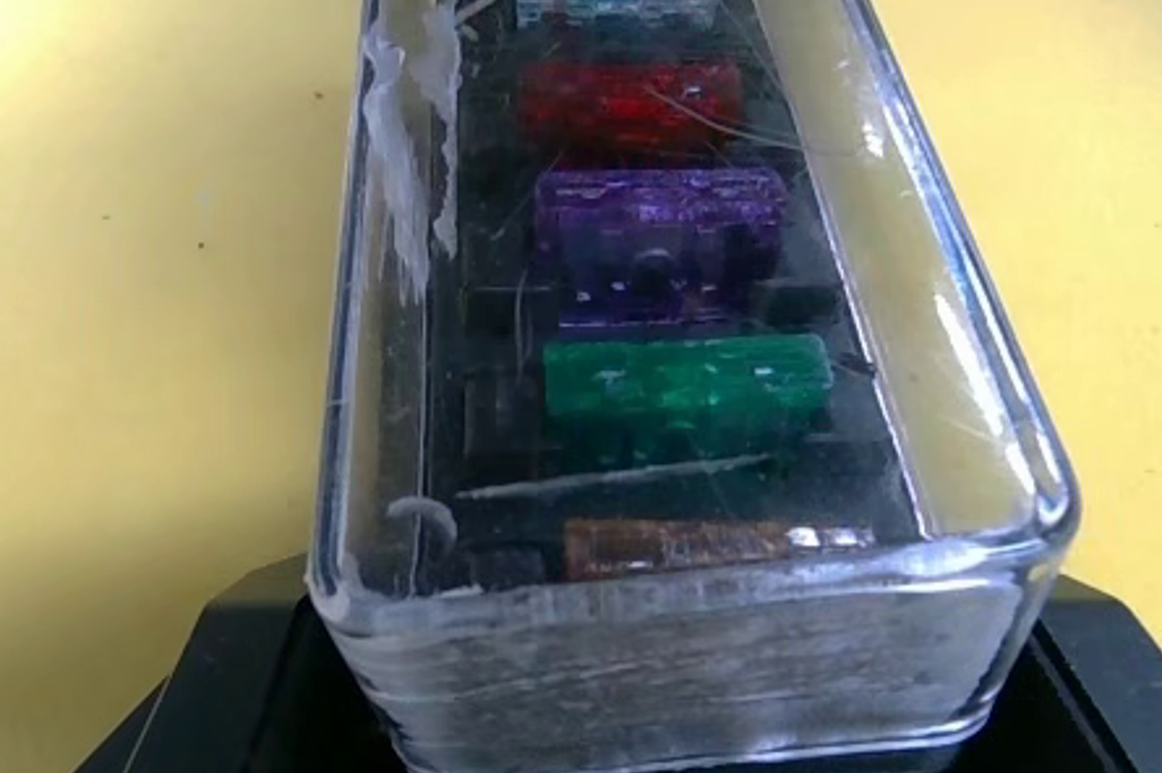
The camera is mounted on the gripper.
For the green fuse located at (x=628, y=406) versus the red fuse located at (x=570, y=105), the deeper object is the red fuse.
